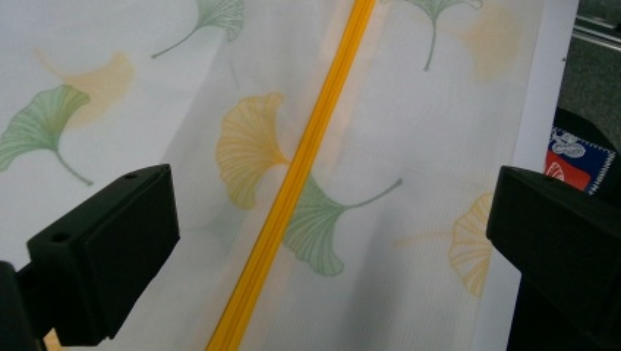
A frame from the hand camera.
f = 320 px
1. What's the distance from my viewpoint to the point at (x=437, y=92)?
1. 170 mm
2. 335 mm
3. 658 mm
1
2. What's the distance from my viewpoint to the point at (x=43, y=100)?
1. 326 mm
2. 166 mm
2
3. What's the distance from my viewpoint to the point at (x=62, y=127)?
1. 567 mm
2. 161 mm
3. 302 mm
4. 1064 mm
2
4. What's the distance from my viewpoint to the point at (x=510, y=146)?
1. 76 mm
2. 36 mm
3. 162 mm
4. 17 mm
3
